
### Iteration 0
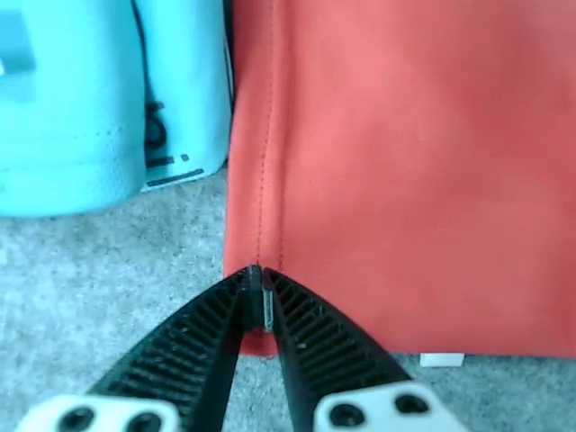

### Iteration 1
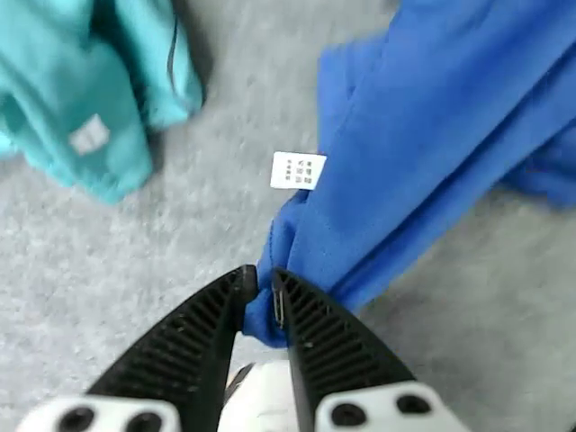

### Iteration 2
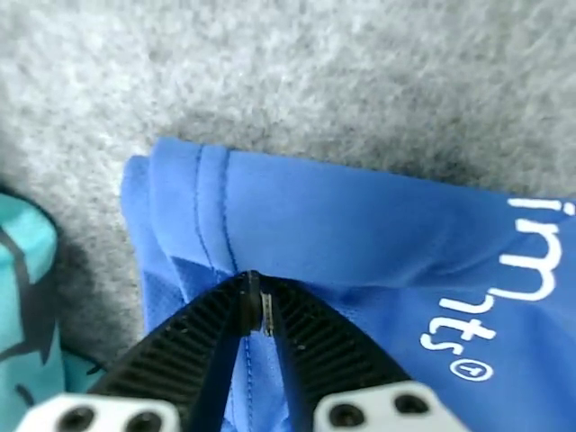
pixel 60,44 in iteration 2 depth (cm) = 8.6
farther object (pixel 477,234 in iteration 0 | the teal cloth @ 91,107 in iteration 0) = pixel 477,234 in iteration 0
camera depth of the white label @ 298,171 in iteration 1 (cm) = 23.1
